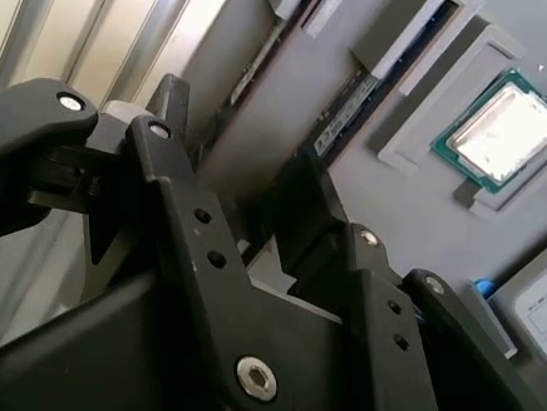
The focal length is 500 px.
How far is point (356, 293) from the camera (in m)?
0.096
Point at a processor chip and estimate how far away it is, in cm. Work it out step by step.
Location: (512, 122)
Opposite edges: (465, 172), (541, 96)
Apparent size = √((541 - 465)² + (172 - 96)²) = 107 px
Real size ≈ 3.6 cm
Distance from the camera = focal length · real size / apparent size = 500 · 3.6 / 107 = 16.8 cm
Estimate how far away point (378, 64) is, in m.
0.152
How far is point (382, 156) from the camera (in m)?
0.182
